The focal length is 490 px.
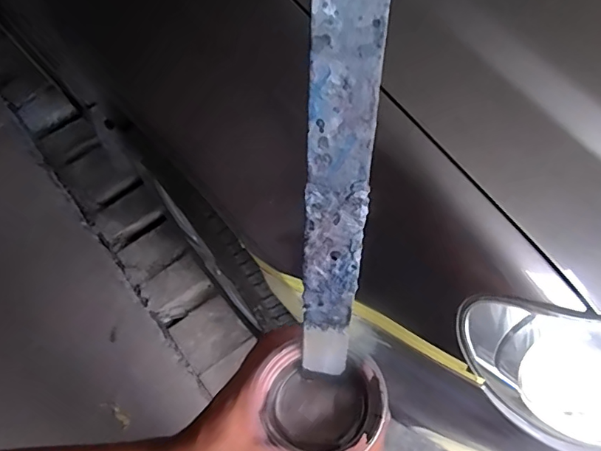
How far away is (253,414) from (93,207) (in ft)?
4.477

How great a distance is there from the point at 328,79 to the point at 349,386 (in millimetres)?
224

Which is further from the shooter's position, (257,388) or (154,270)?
(154,270)

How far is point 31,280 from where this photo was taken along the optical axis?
143.3 cm

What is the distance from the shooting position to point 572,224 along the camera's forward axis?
32.63 inches

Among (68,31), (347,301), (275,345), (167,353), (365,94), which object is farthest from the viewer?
(167,353)

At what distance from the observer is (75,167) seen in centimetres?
160.5

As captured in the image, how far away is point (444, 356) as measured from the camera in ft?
1.843

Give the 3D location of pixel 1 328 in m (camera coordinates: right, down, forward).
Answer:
(-0.788, 0.283, 1.354)

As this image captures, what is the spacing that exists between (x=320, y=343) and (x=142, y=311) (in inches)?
45.81

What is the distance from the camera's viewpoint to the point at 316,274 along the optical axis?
0.966ft

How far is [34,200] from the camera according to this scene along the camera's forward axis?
1525mm

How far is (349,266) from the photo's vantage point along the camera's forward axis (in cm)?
28.7

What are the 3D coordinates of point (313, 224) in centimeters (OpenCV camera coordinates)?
(0.8, 0.1, 27.4)

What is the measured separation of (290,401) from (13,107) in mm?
1711

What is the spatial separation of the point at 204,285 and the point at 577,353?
1033 millimetres

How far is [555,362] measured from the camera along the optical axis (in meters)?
0.596

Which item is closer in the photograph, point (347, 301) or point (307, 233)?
point (307, 233)

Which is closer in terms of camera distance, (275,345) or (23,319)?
(275,345)

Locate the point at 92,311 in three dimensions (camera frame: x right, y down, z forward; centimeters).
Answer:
(-56.9, 24.6, 139.3)

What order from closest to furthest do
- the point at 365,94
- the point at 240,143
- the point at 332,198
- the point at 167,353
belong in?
the point at 365,94
the point at 332,198
the point at 240,143
the point at 167,353

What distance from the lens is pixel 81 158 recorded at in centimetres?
161.9

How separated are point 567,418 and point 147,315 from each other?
111.4cm
